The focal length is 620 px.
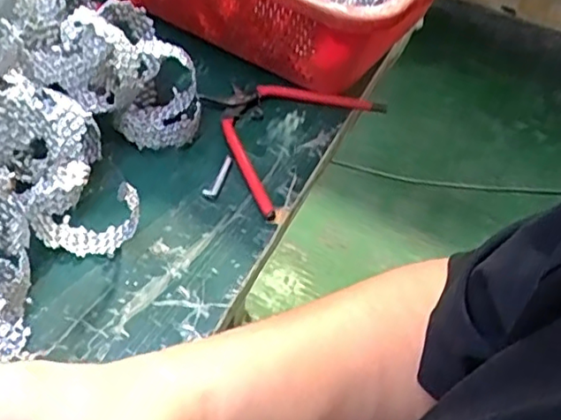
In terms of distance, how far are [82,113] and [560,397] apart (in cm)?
31.0

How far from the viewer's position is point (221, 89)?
50.2 centimetres

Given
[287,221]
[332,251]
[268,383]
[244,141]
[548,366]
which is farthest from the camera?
[332,251]

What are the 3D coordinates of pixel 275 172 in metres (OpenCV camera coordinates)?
(-0.004, -0.027, 0.445)

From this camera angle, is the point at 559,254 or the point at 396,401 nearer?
the point at 559,254

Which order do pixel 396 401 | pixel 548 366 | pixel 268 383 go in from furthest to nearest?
pixel 396 401
pixel 268 383
pixel 548 366

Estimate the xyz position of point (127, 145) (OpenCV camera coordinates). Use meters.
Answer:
(-0.111, -0.047, 0.442)

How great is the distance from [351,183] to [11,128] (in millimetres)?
1121

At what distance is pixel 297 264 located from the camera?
4.131 ft

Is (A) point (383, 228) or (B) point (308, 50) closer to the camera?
(B) point (308, 50)

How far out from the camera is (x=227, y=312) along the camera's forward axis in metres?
0.367

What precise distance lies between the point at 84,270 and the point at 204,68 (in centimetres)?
22.1

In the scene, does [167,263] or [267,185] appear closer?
[167,263]

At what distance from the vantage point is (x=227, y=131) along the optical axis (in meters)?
0.461

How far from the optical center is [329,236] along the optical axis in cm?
133.5

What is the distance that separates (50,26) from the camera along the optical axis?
422 millimetres

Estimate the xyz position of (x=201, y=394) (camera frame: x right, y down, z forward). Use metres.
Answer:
(-0.031, 0.073, 0.242)

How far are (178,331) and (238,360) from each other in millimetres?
96

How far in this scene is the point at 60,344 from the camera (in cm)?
33.8

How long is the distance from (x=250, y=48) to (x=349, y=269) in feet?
2.979

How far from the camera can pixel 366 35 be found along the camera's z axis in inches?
17.06

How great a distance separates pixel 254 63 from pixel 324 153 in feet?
0.356

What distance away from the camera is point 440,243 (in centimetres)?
144.3
